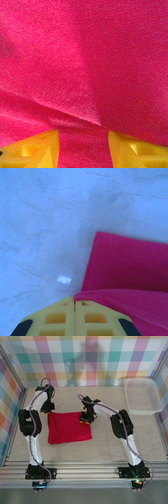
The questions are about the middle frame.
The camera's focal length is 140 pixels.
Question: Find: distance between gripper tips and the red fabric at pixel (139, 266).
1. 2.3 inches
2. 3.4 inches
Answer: 2. 3.4 inches

